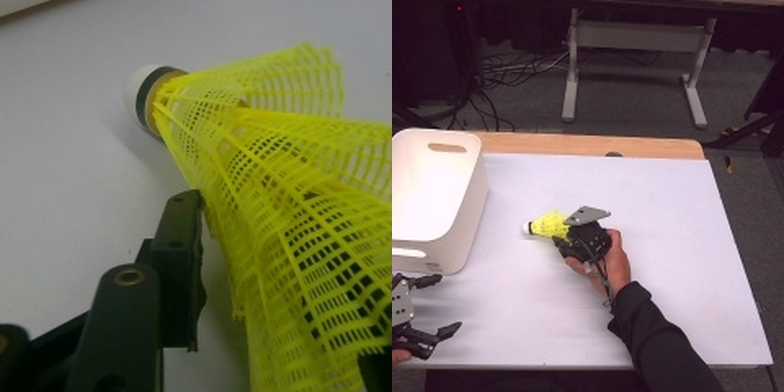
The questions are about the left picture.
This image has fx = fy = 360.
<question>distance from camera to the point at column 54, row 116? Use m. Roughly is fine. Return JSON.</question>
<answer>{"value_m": 0.16}</answer>
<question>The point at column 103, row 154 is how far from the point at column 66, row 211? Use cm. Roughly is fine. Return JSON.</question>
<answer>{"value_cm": 3}</answer>
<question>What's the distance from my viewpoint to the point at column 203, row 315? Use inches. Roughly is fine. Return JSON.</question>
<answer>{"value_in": 4}</answer>
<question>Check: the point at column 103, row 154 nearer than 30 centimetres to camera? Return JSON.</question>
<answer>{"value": true}</answer>
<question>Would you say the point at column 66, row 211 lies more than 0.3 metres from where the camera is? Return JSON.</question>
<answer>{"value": false}</answer>
